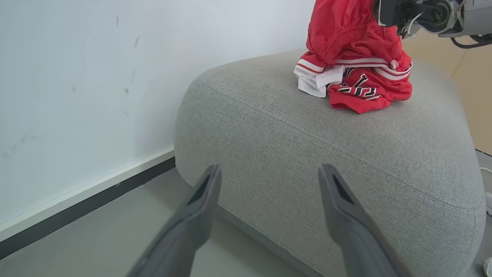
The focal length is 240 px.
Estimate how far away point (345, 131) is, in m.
0.365
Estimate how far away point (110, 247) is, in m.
0.476
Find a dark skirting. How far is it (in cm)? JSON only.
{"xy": [48, 222], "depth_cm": 44.9}
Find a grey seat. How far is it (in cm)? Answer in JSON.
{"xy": [348, 148], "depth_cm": 35.1}
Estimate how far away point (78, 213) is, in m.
0.499
